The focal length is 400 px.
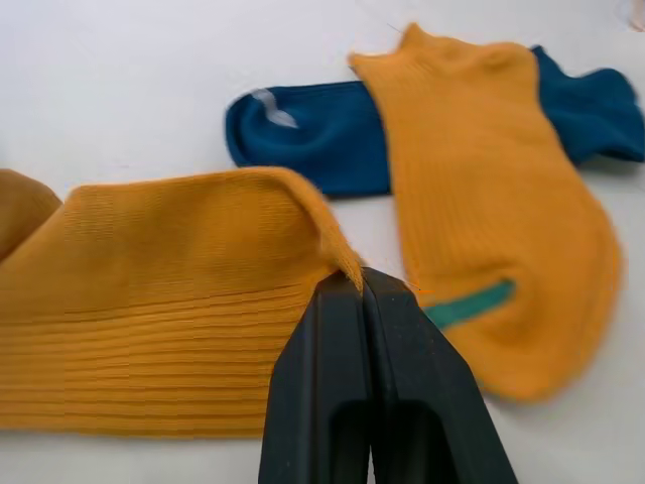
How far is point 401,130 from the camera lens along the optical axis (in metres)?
0.183

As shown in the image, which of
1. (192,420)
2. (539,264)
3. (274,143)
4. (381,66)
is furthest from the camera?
(381,66)

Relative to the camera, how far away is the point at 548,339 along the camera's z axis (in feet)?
0.387

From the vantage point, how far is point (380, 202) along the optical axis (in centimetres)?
16.7

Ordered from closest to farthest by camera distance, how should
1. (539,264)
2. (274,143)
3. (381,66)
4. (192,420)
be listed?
(192,420) → (539,264) → (274,143) → (381,66)

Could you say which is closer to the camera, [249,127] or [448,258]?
[448,258]

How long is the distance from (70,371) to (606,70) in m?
0.275

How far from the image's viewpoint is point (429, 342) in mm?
65

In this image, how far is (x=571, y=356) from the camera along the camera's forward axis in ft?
0.381

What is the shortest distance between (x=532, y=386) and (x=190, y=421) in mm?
96

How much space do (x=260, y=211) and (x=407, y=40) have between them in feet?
0.580

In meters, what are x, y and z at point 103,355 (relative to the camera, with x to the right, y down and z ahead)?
(-0.063, 0.033, 0.114)

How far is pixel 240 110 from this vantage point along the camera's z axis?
18.5cm

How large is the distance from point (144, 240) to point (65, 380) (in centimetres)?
4.5

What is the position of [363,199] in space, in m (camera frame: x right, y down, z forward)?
(0.018, -0.017, 0.167)

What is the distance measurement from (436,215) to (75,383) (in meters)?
0.131

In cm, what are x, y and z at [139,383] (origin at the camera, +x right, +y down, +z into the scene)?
(-5.0, 4.0, 10.9)

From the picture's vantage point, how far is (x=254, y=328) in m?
0.112

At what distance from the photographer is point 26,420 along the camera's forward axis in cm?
10.8

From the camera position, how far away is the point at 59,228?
0.386ft

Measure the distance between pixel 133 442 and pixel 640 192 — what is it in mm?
218

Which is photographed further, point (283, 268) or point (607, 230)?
point (607, 230)

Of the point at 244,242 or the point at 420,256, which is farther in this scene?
the point at 420,256
